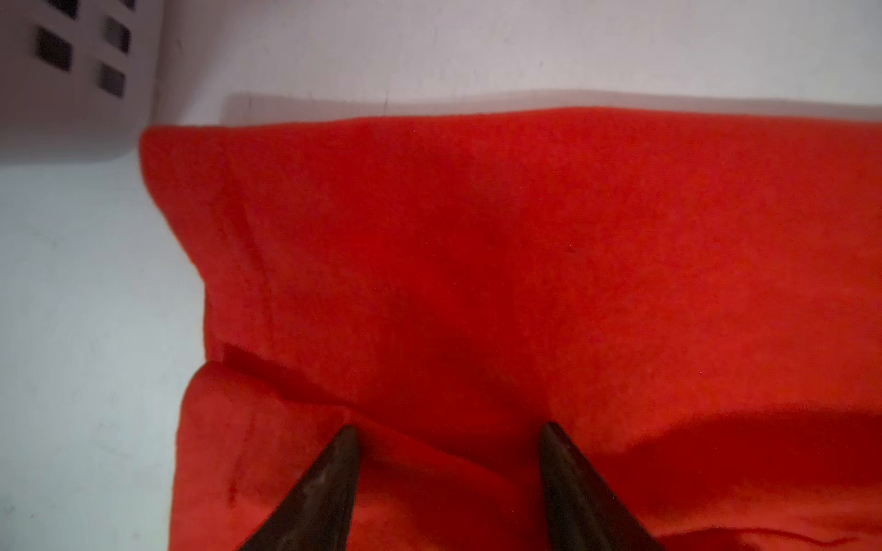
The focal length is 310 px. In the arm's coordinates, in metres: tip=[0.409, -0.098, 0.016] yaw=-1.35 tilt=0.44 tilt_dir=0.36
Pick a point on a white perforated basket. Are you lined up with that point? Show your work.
White perforated basket: pixel (78, 48)
Going straight down, the gripper lands at: (439, 449)
Error right in the picture ~ -0.079 m
Error up in the picture ~ 0.099 m
Picture right, in the arm's axes = (cos(yaw), sin(yaw)) = (cos(-1.35), sin(-1.35)) = (0.219, -0.976)
Picture up, in the arm's axes = (-sin(yaw), cos(yaw)) = (0.976, 0.219)
Move = error right * picture right + error up * picture up = -0.079 * (0.219, -0.976) + 0.099 * (0.976, 0.219) = (0.079, 0.099) m
New position = tip + move = (0.409, -0.098) + (0.079, 0.099) = (0.488, 0.001) m
Distance to move = sqrt(0.079**2 + 0.099**2) = 0.127 m
Lined up (within 0.02 m)? 0.127 >= 0.02, so no
